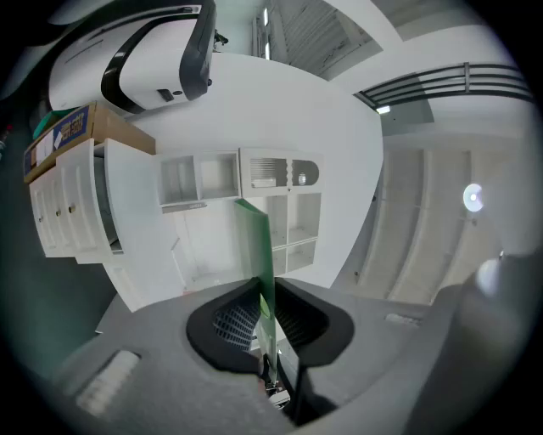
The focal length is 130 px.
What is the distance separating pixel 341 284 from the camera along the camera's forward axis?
14.765 ft

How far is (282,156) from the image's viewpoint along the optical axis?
0.787 meters

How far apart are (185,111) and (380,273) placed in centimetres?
687.5

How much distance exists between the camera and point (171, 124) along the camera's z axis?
0.616m

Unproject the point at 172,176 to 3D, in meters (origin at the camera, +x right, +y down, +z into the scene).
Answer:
(-0.689, -0.284, 0.749)

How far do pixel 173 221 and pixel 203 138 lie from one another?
629 millimetres

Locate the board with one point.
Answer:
(260, 254)

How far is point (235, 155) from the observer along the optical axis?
0.714 m

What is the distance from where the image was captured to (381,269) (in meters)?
4.038

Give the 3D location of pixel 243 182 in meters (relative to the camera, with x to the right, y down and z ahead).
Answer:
(-0.164, -0.204, 0.734)

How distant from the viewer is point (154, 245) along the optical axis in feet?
1.671

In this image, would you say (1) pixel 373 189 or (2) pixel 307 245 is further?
(1) pixel 373 189

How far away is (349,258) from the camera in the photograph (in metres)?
4.222

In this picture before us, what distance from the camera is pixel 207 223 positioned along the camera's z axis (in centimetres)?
94.9

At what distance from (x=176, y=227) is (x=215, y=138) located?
2.326ft

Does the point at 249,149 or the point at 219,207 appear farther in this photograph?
the point at 219,207

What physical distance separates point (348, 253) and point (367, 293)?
15.519 feet

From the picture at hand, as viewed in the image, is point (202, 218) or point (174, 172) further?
point (202, 218)
